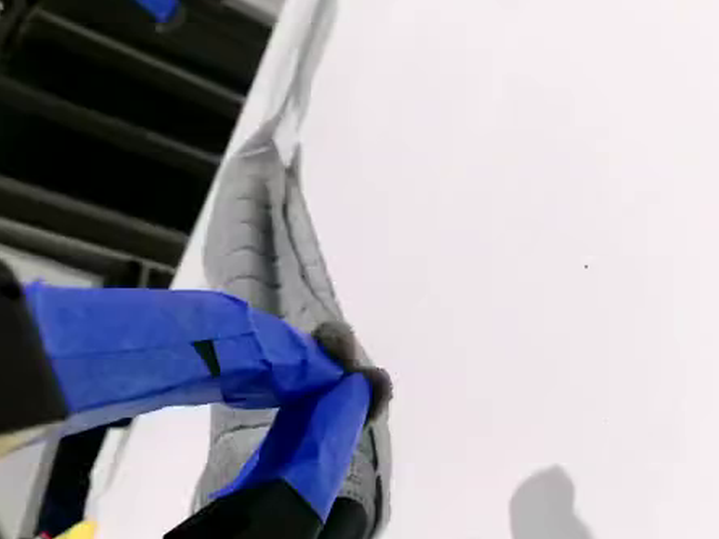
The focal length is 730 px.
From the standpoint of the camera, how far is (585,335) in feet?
0.498

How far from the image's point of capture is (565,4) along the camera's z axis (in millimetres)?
207

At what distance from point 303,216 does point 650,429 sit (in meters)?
0.275

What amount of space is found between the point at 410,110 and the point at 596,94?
126 mm

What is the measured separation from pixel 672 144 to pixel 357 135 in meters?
0.220

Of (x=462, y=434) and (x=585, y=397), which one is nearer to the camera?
(x=585, y=397)

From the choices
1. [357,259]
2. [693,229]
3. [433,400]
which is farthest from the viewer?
[357,259]

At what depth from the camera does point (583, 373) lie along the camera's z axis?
0.488 feet

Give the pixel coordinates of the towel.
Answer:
[261,235]

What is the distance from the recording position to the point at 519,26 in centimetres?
22.9

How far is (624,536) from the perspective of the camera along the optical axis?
12.5 cm

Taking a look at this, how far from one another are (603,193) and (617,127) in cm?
1.6

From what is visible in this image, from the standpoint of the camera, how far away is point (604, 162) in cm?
16.5

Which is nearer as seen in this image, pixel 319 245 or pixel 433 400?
pixel 433 400

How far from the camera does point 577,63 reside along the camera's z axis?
19.0cm

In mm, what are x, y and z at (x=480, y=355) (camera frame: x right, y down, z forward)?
(31, 22, 188)

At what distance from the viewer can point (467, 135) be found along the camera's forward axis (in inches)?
9.43

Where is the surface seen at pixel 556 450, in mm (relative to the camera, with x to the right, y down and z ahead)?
(41, 38, 149)
